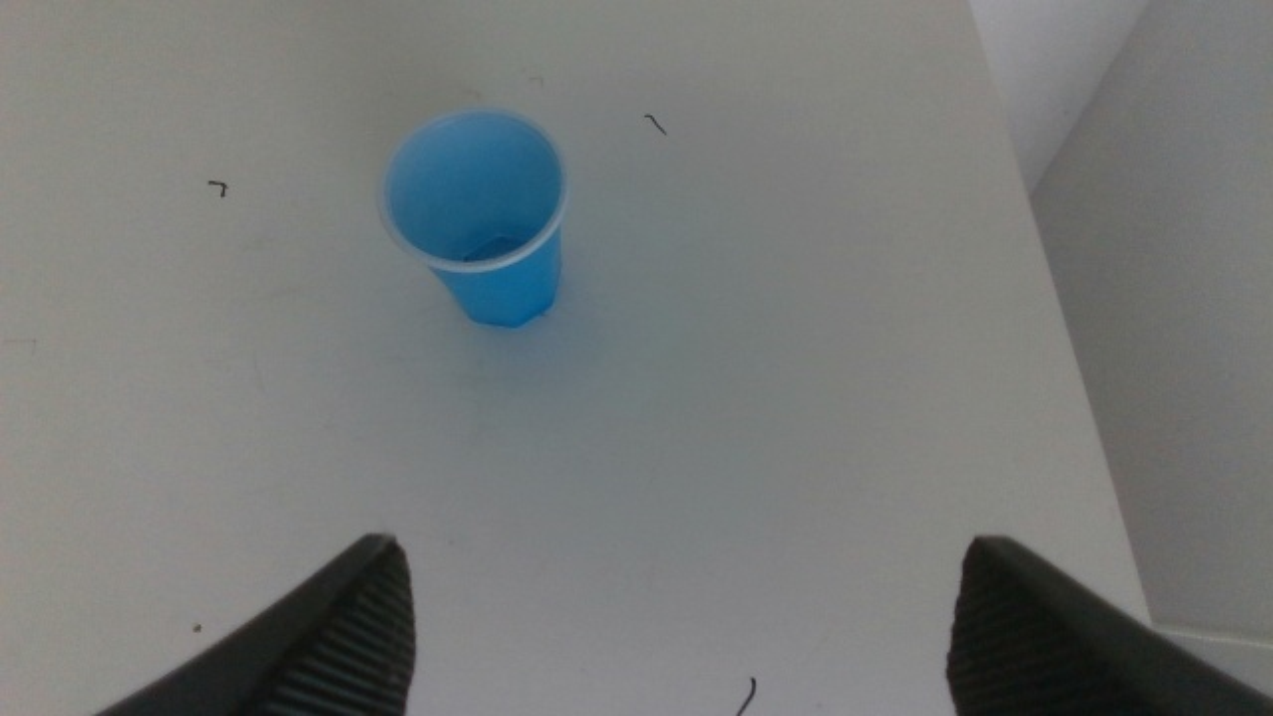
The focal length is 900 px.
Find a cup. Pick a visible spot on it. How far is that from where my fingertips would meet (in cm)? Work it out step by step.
Where the fingertips would meet: at (687, 595), depth ≈ 11.9 cm
Cup: at (474, 189), depth ≈ 37.9 cm
Forward = object depth − fingertip depth = 37.9 − 11.9 = 26.0 cm
Right of the fingertips ≈ -7.5 cm
Down from the fingertips ≈ -10.2 cm
Total distance = √(forward² + right² + down²) = √(26.0² + (-7.5)² + (-10.2)²) = 28.9 cm
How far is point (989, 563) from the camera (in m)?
0.107
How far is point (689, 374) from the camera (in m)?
0.399
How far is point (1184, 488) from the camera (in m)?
0.582
